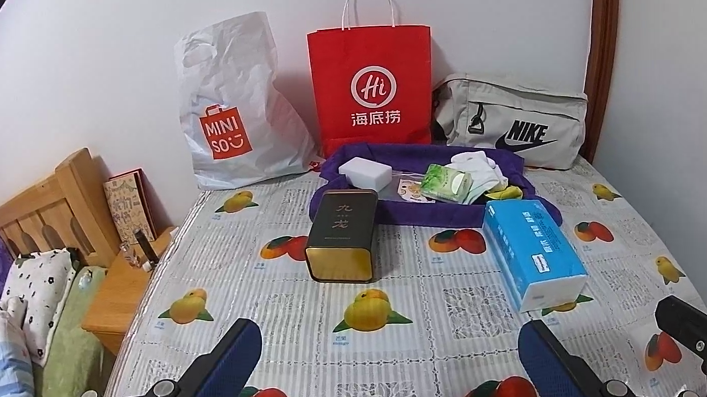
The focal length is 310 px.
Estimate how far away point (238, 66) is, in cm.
41.1
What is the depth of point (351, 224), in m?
0.38
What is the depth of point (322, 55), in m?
0.49
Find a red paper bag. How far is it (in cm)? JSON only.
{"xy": [372, 82], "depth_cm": 53.5}
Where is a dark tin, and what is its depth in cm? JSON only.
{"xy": [342, 239], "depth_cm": 35.8}
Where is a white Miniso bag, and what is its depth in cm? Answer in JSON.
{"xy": [233, 110], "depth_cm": 44.3}
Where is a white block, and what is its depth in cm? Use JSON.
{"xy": [366, 173], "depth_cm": 50.8}
